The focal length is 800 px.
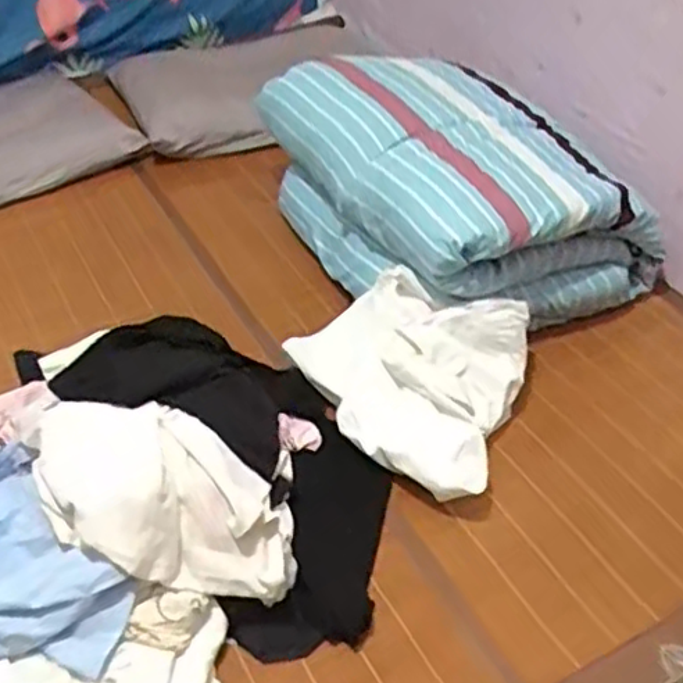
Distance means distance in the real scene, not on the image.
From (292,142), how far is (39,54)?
83.5 cm

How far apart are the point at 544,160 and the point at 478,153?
4.65 inches

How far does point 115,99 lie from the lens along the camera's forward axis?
1.97m

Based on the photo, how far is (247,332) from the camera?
1.61m

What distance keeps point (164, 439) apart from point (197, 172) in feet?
3.31

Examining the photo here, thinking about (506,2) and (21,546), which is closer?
(21,546)

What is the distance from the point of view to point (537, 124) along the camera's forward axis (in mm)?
1446

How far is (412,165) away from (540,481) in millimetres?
552

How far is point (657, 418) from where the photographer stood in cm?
127.5

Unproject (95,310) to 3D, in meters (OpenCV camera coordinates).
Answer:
(-0.432, -0.055, 1.395)

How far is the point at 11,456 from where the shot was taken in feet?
3.47

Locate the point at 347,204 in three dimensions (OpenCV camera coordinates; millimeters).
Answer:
(11, -242, 1418)

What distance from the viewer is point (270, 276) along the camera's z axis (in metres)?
1.63

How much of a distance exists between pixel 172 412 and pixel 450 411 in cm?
40.5

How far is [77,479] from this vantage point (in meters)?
0.94

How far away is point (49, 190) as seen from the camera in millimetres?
1771

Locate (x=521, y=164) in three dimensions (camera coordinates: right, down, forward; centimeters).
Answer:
(28.5, -28.1, 127.7)

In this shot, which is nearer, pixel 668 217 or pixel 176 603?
pixel 176 603

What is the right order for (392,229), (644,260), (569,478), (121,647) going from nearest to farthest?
1. (121,647)
2. (569,478)
3. (392,229)
4. (644,260)

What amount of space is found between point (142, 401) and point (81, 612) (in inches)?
10.30

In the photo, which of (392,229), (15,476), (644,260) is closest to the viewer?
(15,476)

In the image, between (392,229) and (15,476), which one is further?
(392,229)

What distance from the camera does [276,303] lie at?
160.0 cm
